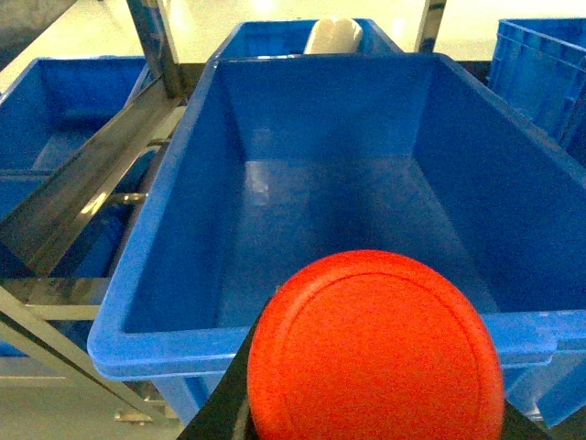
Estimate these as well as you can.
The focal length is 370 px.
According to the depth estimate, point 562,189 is 0.31 meters from the camera.
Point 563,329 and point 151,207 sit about 0.27 meters from each other.
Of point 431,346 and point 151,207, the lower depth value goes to point 431,346.
